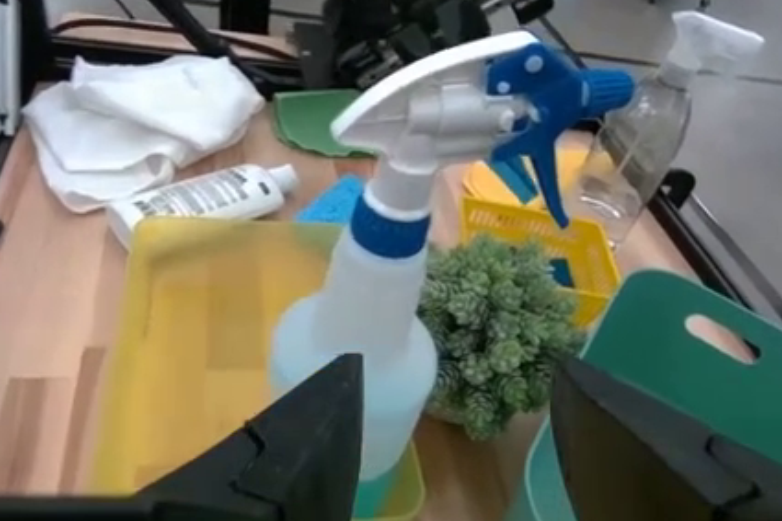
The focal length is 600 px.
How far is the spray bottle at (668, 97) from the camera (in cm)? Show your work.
Real size ≈ 21.0 cm
Edges: (590, 208), (722, 22)
Size in pixels = √((722 − 590)² + (208 − 22)²) = 228 px
Distance from the camera = focal length × real size ÷ size in pixels = 600 × 21.0 ÷ 228 = 55.3 cm
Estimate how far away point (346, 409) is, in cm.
8.6
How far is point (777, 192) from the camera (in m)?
2.89
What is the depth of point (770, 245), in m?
2.54
